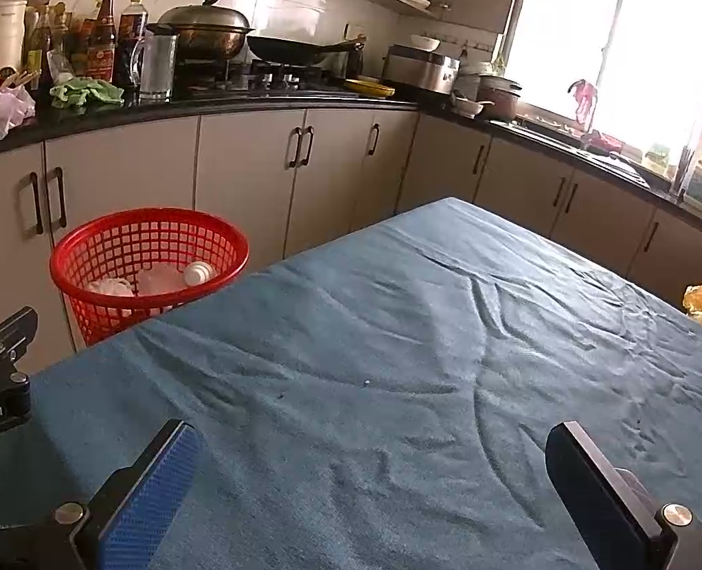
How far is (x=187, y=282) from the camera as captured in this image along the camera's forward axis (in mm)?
362

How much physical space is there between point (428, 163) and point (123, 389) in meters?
1.769

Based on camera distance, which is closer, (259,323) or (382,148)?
(259,323)

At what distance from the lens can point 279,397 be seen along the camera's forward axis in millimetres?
266

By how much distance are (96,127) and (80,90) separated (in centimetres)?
12.5

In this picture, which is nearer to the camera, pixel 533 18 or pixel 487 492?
pixel 487 492

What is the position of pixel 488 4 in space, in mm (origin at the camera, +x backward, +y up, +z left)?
(-1831, 1538, -719)

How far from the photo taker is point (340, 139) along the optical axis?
1.409 m

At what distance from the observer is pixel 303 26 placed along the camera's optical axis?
165.4cm

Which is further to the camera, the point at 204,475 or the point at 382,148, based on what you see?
the point at 382,148

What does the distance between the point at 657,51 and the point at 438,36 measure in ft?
4.026

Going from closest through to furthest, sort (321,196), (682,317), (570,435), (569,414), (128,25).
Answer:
(570,435)
(569,414)
(682,317)
(128,25)
(321,196)

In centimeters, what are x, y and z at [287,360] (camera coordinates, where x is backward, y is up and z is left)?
(-29.7, -5.4, 4.6)

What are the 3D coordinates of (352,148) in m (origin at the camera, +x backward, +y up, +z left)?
(-1.491, 0.501, -0.001)

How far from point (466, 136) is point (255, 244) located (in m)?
1.017

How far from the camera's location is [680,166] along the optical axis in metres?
1.503

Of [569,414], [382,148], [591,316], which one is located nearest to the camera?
[569,414]

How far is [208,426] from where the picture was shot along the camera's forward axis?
0.233 m

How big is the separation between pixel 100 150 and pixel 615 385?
3.107 feet

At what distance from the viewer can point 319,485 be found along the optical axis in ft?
0.703

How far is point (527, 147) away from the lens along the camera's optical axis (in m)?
1.549

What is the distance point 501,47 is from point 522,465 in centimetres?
231.5

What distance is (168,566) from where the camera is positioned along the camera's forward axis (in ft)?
0.500
